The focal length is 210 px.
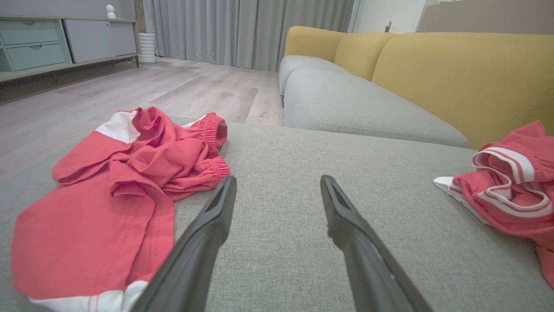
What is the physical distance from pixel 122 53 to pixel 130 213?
2768mm

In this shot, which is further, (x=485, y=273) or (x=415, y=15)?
(x=415, y=15)

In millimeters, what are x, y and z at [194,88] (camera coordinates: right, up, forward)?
(-784, 737, 1997)

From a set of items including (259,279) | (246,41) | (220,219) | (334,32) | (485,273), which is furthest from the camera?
(246,41)

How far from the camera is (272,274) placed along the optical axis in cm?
16.3

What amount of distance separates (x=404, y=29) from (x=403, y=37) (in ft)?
2.16

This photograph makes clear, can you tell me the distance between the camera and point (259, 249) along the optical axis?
7.04 inches

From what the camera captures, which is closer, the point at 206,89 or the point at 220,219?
the point at 220,219

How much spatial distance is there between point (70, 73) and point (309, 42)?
8.245ft

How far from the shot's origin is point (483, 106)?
0.68m

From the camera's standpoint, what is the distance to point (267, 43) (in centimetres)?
329.7

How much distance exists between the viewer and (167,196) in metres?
0.21

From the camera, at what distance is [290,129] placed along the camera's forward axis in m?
0.42

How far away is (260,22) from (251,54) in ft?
1.56

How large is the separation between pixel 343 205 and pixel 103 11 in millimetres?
3238

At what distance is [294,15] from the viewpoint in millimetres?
3121

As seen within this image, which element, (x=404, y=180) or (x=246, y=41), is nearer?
(x=404, y=180)

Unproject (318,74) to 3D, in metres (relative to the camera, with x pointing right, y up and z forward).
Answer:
(0.235, 0.524, 1.208)

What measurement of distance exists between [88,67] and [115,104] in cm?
140.8

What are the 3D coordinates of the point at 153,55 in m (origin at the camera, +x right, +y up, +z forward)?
(-1.653, 1.472, 2.768)

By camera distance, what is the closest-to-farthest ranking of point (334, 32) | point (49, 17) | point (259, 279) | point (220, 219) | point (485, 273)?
point (220, 219) < point (259, 279) < point (485, 273) < point (49, 17) < point (334, 32)

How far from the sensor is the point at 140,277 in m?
0.14

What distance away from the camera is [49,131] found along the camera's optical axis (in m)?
1.02
